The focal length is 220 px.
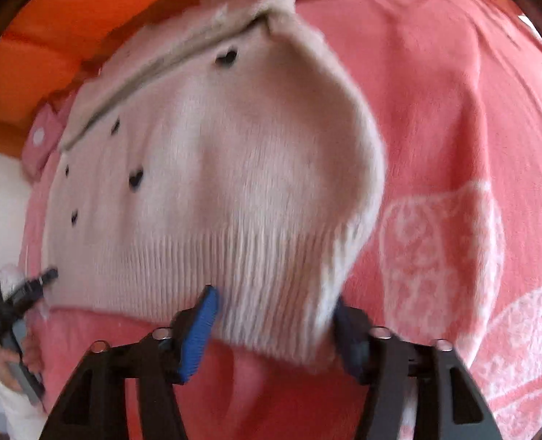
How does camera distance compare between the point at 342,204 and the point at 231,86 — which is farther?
the point at 231,86

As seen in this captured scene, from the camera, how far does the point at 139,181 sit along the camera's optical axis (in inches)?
6.11

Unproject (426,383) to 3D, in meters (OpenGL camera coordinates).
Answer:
(0.054, -0.056, -0.047)

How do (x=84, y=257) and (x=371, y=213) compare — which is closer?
(x=371, y=213)

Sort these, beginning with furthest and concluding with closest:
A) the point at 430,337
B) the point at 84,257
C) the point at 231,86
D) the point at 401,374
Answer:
the point at 84,257
the point at 231,86
the point at 430,337
the point at 401,374

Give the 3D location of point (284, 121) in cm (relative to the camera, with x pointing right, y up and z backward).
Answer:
(0.7, 5.5, -11.5)

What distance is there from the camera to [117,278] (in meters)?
0.152

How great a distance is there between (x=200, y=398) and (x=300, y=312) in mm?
107

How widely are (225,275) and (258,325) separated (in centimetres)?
3.1

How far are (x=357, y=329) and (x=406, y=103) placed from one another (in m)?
0.130

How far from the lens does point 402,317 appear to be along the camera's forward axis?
0.283 ft

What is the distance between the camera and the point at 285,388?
0.321 ft

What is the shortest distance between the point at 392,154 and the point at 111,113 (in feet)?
1.060

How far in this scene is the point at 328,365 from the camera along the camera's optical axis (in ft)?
0.302

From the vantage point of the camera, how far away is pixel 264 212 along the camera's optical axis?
10.9cm

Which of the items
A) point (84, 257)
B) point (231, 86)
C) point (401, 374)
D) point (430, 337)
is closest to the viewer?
point (401, 374)

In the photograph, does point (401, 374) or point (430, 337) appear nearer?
point (401, 374)

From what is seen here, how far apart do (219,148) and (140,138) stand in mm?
104

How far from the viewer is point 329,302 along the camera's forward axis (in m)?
0.091

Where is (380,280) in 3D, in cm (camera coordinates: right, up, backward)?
(5.2, -2.9, -9.4)

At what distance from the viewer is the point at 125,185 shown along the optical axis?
16.7 centimetres

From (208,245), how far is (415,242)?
0.108 metres

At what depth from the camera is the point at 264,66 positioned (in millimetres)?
130
